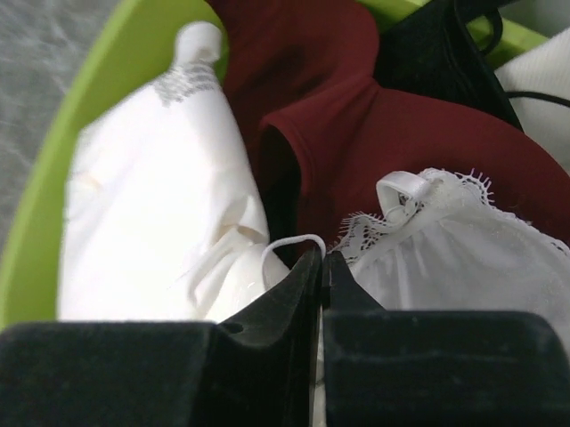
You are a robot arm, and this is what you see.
Estimate how much forward motion is left before the fingertips come level with the dark red garment at (365,131). Give it in centimeters. No need to be exact.
4 cm
Estimate how much forward motion is left before the fingertips come level with the green basket at (132,51).
Options: 6 cm | 3 cm | 1 cm | 12 cm
12 cm
Does the extended centerline of the gripper come within 2.3 cm of the dark red garment at (365,131)?
Options: No | Yes
No
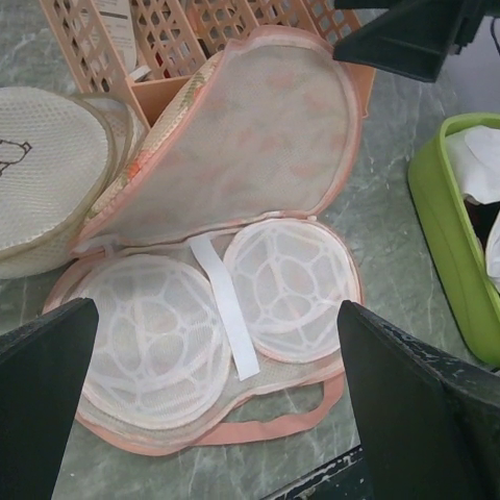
Estimate how much forward motion is left before the fingertips come level with the laundry bag at (215,273).
Options: 6 cm | 17 cm | 3 cm | 10 cm
17 cm
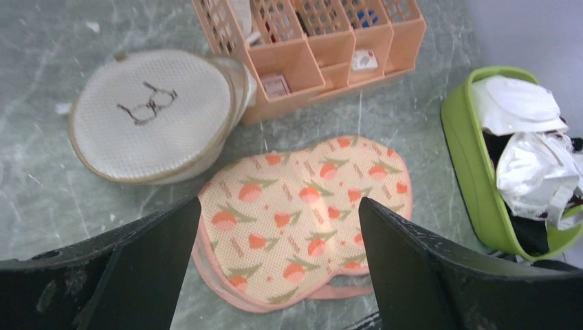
Estimate how much forward motion is left before the fingertips come level with the laundry bag at (278,240).
Options: 15 cm | 7 cm
7 cm
